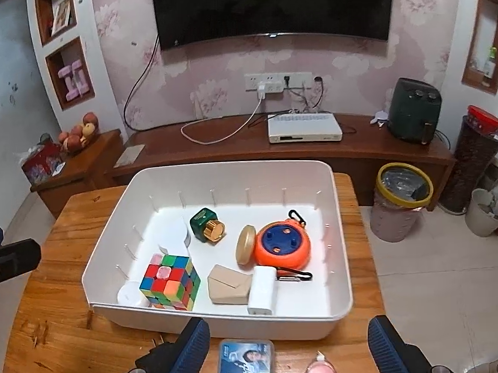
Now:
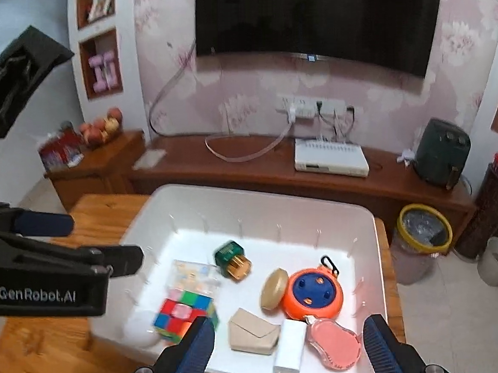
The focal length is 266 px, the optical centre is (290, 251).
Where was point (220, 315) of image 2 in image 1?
[200, 274]
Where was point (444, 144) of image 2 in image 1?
[415, 101]
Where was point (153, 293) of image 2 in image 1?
[141, 266]
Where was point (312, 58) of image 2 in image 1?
[273, 35]
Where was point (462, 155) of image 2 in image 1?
[434, 110]
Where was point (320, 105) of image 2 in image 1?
[288, 79]
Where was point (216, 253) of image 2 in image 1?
[191, 220]
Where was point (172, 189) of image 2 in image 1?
[147, 172]
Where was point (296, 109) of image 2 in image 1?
[265, 85]
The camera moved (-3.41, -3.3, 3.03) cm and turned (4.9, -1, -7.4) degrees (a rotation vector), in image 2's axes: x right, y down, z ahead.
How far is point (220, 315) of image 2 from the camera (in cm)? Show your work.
In image 1: (200, 274)
Lens distortion: small
Without the rotation = (200, 274) rotated by (-4.9, 1, 7.4) degrees = (201, 285)
Disparity in y = 285 - 315 = -30 px
Pixels from centre = 285 - 251 = 34 px
Depth = (focal length * move down - pixels from centre * move ahead) / disparity = (266 * (-3.3) - 34 * 3.03) / (-30) = (-877.8 - 103.02) / (-30) = -980.82 / (-30) = 32.7 cm
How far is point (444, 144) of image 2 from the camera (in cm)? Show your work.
In image 1: (415, 101)
Lens distortion: too large to triangulate
Estimated depth: about 94.8 cm
